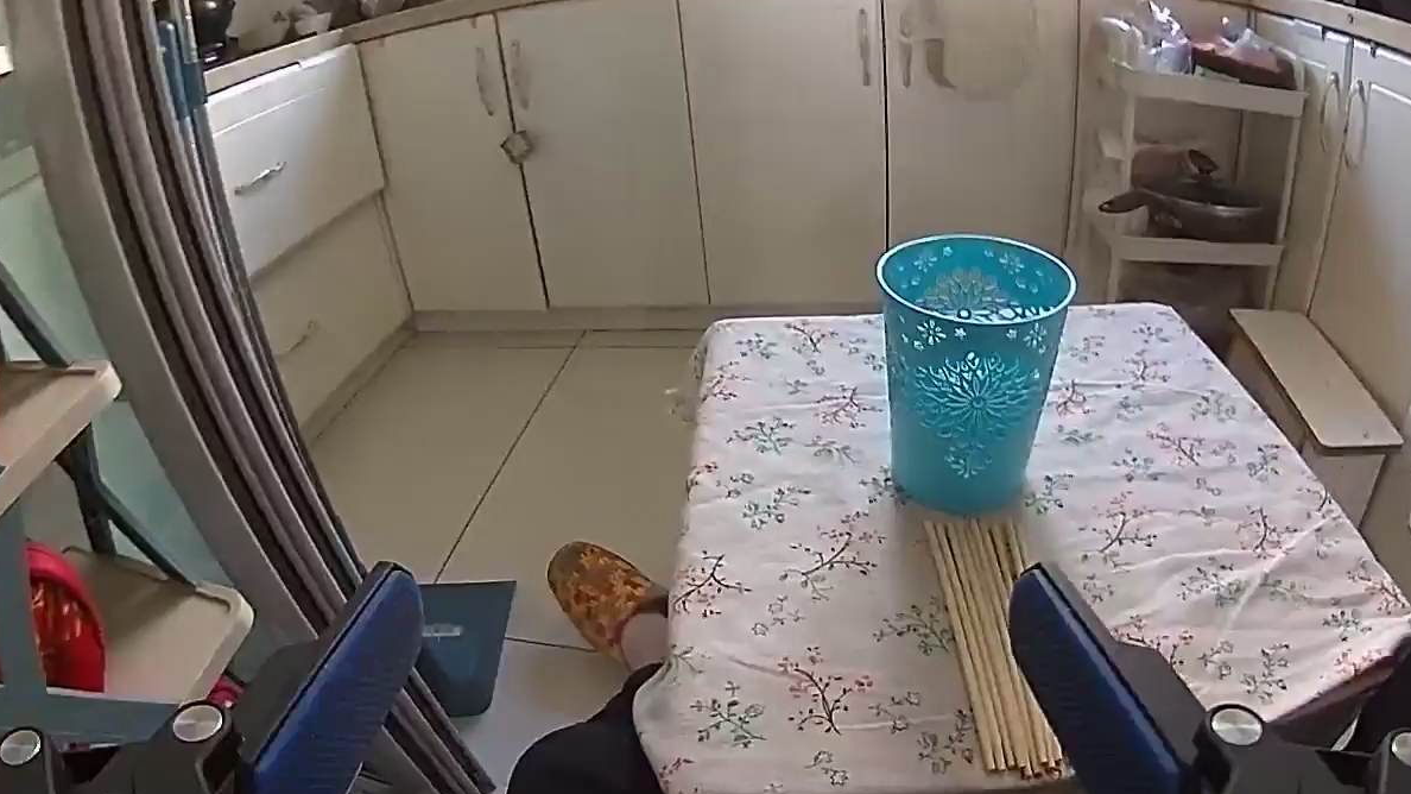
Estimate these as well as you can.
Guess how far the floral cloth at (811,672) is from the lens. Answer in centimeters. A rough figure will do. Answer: 38
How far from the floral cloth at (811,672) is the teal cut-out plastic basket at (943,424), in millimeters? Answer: 172
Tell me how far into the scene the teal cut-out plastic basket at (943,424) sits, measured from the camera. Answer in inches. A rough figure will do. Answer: 17
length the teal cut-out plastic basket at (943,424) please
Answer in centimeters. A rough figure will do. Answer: 19
